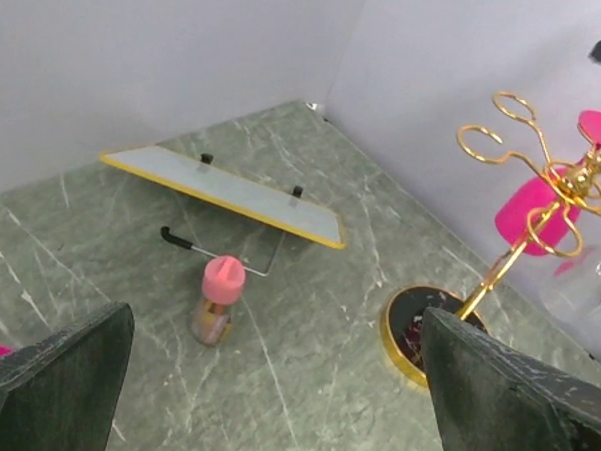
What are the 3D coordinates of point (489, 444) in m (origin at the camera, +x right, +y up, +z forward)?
(0.038, -0.044, 0.103)

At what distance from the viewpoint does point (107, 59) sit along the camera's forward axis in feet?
2.11

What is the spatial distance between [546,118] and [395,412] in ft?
1.50

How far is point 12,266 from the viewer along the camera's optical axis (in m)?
0.60

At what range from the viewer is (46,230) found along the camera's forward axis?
64.7cm

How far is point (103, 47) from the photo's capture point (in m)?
0.63

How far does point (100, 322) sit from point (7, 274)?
1.820 feet

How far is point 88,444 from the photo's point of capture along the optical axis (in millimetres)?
117

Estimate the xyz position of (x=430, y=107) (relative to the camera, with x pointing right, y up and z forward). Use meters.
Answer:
(0.212, 0.192, 0.872)

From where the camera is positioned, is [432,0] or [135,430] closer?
[135,430]

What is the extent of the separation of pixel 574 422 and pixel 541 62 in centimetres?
75.5

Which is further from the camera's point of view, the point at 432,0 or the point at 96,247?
the point at 432,0

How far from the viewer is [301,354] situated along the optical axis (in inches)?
24.98

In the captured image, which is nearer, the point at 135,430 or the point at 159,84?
the point at 135,430

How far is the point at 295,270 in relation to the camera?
0.72 metres

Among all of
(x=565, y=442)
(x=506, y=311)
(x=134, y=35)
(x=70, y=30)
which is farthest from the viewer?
(x=506, y=311)

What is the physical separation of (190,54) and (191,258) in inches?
11.22

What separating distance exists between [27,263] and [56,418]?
58.0 centimetres

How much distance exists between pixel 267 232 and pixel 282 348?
186 millimetres

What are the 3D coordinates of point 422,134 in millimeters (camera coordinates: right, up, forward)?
(206, 154, 900)

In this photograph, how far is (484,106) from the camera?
2.647ft

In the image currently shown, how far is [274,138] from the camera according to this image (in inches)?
35.67

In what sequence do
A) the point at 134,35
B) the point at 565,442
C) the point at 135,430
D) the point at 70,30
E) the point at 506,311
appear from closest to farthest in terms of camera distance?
1. the point at 565,442
2. the point at 135,430
3. the point at 70,30
4. the point at 134,35
5. the point at 506,311
